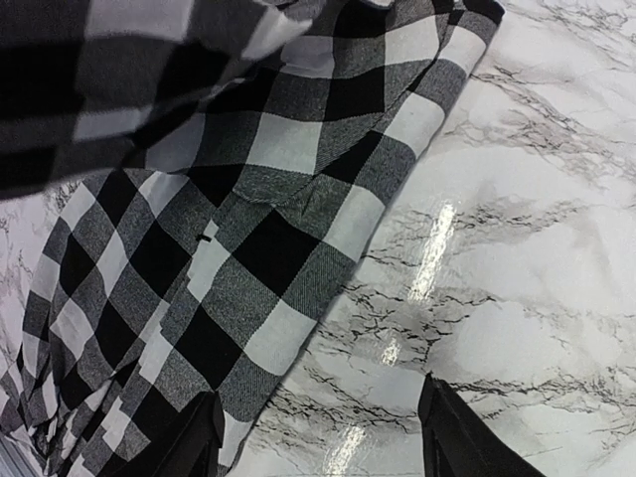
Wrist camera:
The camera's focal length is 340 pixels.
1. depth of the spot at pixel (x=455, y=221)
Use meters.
0.181 meters.
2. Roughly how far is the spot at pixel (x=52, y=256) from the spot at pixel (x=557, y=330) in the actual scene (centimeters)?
37.2 centimeters.
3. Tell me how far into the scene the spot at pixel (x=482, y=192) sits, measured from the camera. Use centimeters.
18.0 centimeters.
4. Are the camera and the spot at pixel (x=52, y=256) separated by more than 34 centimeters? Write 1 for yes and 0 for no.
0
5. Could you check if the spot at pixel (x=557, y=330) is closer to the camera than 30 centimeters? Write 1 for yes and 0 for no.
1
